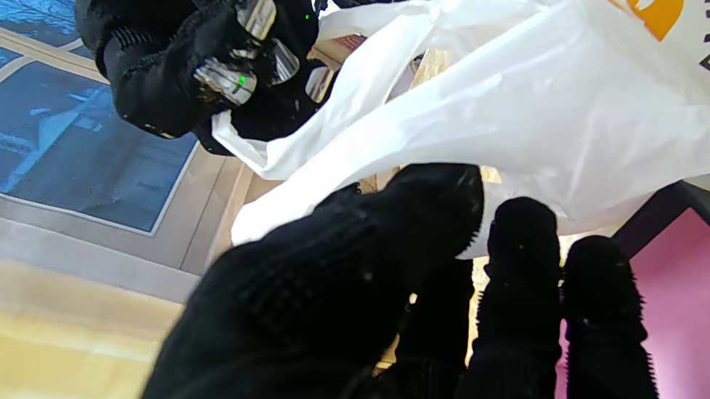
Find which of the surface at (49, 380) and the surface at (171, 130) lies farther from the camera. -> the surface at (49, 380)
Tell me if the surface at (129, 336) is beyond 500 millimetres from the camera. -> no
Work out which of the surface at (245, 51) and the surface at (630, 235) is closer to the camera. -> the surface at (245, 51)
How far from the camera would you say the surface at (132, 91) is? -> about 147 millimetres
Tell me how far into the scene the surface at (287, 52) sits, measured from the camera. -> about 154 millimetres
